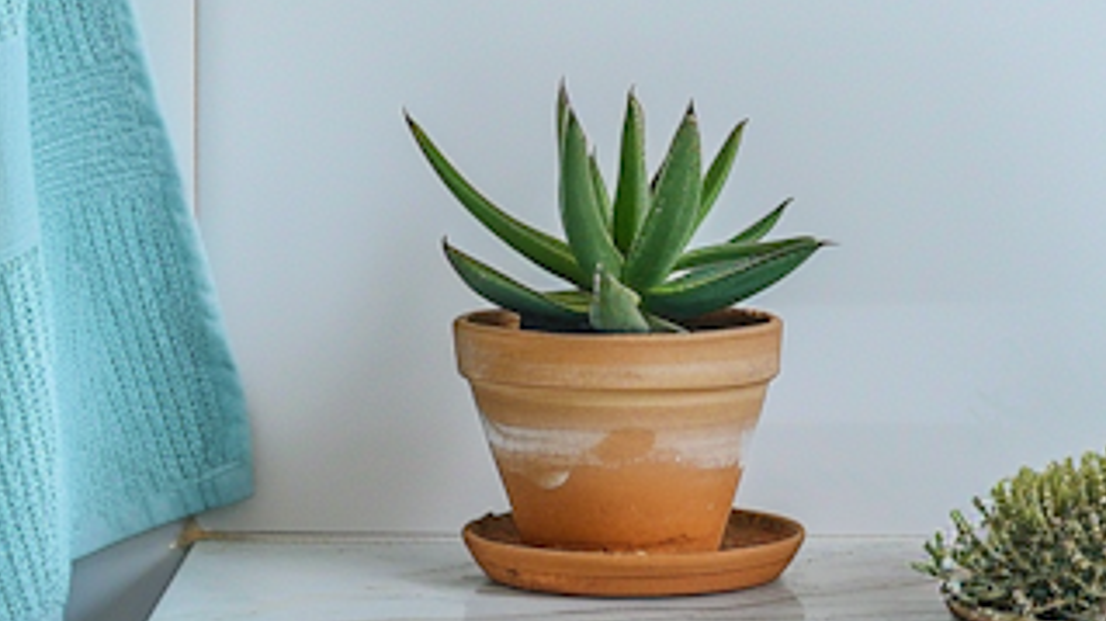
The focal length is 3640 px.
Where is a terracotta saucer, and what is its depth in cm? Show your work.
Pixel: (636, 574)
Opposite edges: (480, 563), (799, 549)
Size in the image = √((799 - 480)² + (563 - 549)²) = 319 px
Actual size ≈ 10.7 cm
Depth = focal length × actual size / size in the image = 3640 × 10.7 / 319 = 122.1 cm
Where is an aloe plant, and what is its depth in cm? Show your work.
Pixel: (625, 234)
Opposite edges: (448, 244), (819, 248)
Size in the image = √((819 - 448)² + (248 - 244)²) = 371 px
Actual size ≈ 12.5 cm
Depth = focal length × actual size / size in the image = 3640 × 12.5 / 371 = 122.6 cm
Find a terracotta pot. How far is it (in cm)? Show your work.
Pixel: (618, 424)
Opposite edges: (483, 418), (754, 431)
Size in the image = √((754 - 483)² + (431 - 418)²) = 271 px
Actual size ≈ 9.0 cm
Depth = focal length × actual size / size in the image = 3640 × 9.0 / 271 = 120.9 cm
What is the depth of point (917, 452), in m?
1.31
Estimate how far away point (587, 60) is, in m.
1.31
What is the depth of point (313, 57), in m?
1.31
